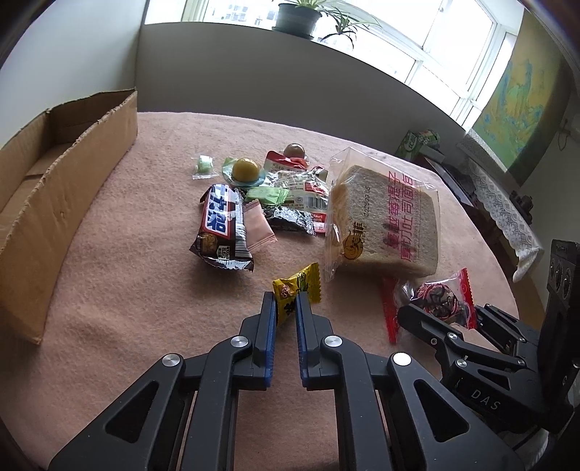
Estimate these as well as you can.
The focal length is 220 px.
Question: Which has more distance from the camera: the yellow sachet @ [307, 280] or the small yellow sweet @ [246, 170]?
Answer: The small yellow sweet

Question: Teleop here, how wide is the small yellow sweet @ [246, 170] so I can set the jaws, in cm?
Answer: 2.6 centimetres

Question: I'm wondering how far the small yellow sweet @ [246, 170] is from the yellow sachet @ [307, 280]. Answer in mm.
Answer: 122 millimetres

